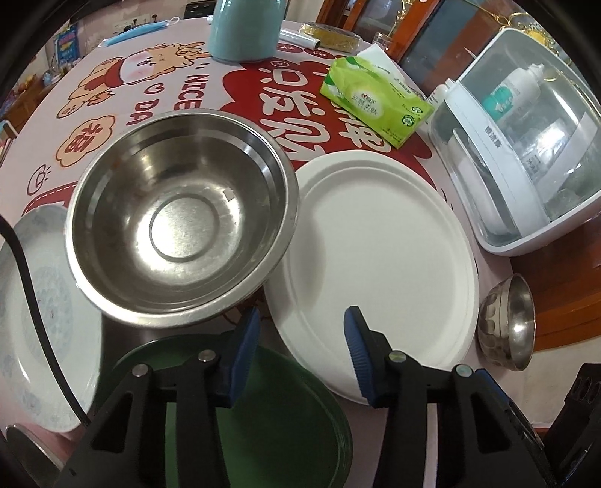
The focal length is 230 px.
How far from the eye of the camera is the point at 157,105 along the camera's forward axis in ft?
0.62

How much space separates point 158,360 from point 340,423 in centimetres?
12.1

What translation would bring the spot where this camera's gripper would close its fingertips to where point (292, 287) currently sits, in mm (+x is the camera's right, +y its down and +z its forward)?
(-5, -13, 20)

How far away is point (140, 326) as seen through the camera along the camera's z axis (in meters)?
0.09

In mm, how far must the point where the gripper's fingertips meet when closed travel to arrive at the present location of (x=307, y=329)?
18

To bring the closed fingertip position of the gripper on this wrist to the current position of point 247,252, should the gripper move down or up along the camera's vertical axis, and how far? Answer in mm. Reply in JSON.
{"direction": "up", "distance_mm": 36}

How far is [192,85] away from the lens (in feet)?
0.70

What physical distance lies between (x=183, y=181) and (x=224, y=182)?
0.04 m

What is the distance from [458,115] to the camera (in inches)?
8.53

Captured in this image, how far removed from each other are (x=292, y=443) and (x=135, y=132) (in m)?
0.24

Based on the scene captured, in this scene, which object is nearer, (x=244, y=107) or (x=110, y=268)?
(x=110, y=268)

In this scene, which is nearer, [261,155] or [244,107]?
[261,155]

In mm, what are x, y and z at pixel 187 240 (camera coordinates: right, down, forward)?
(-82, -11, 155)

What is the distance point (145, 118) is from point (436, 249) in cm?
35.2

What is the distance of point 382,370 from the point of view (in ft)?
0.23

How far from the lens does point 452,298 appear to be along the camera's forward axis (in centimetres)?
20.2

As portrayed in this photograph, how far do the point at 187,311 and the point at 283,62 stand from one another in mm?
386

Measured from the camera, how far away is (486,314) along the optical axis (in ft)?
0.59

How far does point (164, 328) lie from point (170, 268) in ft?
0.22

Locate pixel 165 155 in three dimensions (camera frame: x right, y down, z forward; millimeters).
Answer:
(-103, -76, 144)

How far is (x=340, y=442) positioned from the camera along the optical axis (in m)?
0.12

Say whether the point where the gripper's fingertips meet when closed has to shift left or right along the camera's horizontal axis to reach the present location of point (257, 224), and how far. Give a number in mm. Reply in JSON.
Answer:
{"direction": "left", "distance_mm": 27}

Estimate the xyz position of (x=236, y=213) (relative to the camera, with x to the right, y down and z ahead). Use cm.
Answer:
(-4.7, -3.1, 16.8)

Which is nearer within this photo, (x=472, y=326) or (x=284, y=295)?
(x=284, y=295)

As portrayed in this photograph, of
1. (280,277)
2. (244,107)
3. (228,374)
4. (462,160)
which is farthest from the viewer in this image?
(462,160)

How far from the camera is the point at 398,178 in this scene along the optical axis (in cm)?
21.9

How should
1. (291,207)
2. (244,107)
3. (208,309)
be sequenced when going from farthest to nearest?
(244,107)
(291,207)
(208,309)
